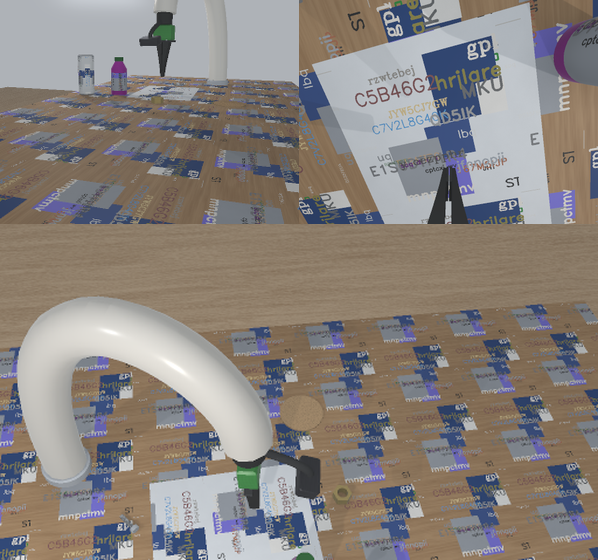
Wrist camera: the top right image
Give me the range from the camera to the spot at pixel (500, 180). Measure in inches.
approximately 7.7in
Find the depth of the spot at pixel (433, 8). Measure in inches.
approximately 5.8in
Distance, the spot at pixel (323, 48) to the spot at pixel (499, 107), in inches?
approximately 7.1in
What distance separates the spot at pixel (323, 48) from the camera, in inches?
approximately 6.3in
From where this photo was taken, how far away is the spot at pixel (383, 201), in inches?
approximately 8.3in
